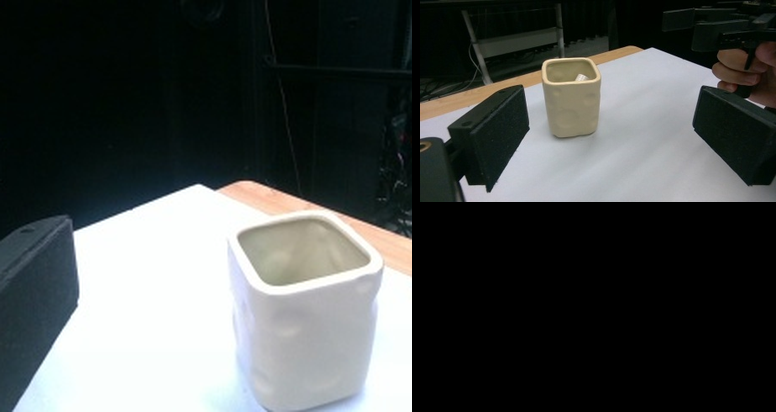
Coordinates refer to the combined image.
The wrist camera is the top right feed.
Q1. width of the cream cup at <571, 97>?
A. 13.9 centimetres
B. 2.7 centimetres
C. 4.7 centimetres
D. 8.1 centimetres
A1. D.

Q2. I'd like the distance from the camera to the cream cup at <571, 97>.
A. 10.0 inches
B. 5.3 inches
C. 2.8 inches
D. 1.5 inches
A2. A.

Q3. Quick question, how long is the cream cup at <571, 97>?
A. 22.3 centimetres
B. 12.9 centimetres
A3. B.

